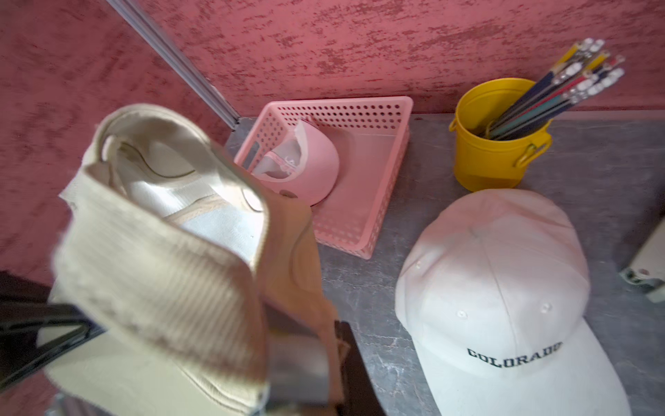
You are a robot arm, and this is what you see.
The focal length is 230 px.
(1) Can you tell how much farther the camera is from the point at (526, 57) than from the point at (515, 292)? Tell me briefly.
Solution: The front-to-back separation from the point at (515, 292) back to the point at (526, 57) is 0.136 meters.
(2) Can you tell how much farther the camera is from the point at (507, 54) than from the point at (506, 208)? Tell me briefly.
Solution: The front-to-back separation from the point at (506, 208) back to the point at (507, 54) is 0.109 meters.
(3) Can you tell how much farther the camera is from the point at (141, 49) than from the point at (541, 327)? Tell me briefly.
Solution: The front-to-back separation from the point at (541, 327) back to the point at (141, 49) is 0.364 meters.
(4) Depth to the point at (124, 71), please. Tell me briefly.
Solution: From the viewpoint of this photo, the point at (124, 71) is 0.542 meters away.
